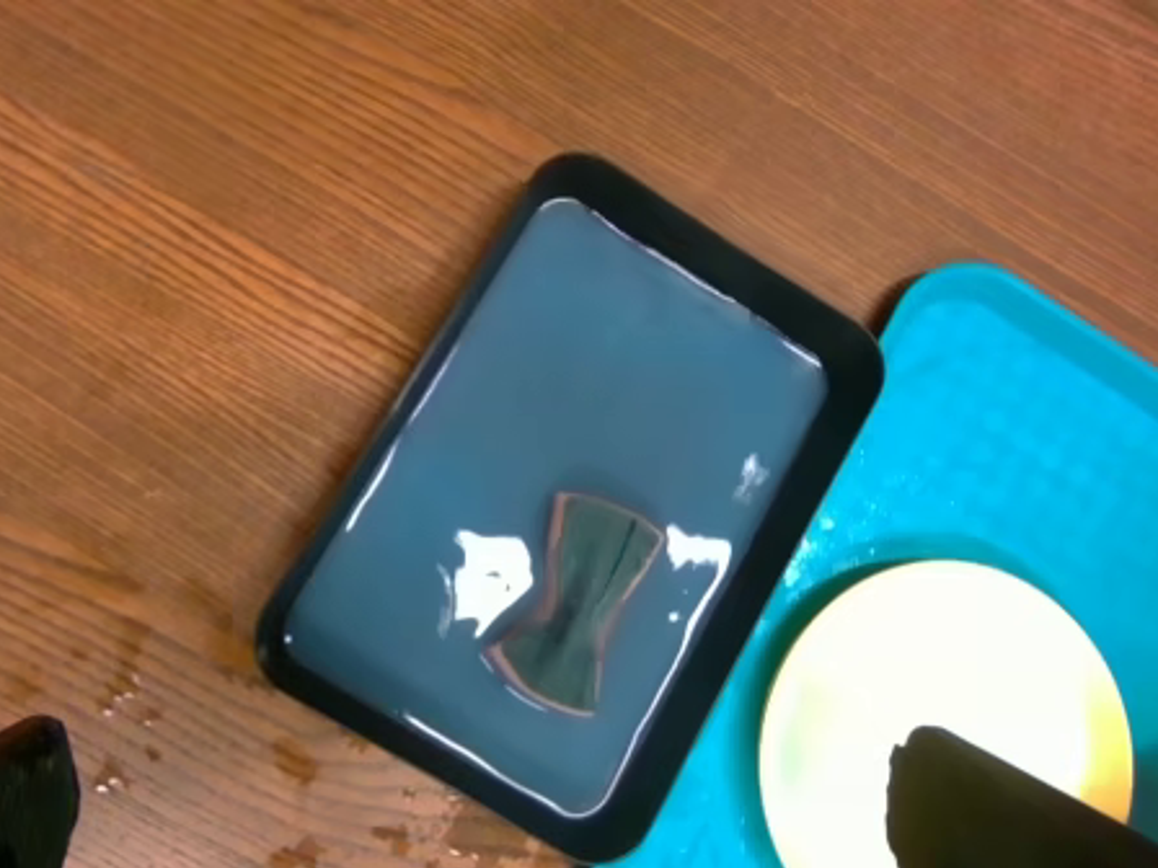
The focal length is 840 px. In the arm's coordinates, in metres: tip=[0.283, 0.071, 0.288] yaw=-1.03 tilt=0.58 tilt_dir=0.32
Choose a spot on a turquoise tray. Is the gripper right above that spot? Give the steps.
Turquoise tray: at (1045, 466)
Where the gripper would land: (392, 608)
Offset right in the picture: about 0.333 m
Offset up in the picture: about 0.072 m
Picture right, in the arm's axes = (cos(yaw), sin(yaw)) = (cos(-1.03), sin(-1.03)) = (0.515, -0.857)
Picture up, in the arm's axes = (-sin(yaw), cos(yaw)) = (0.857, 0.515)
Move = offset right * picture right + offset up * picture up = 0.333 * (0.515, -0.857) + 0.072 * (0.857, 0.515) = (0.233, -0.248) m
New position = tip + move = (0.283, 0.071) + (0.233, -0.248) = (0.516, -0.177) m
Length of the move = sqrt(0.233^2 + (-0.248)^2) = 0.340 m
Lined up (within 0.02 m)? 0.340 >= 0.02, so no
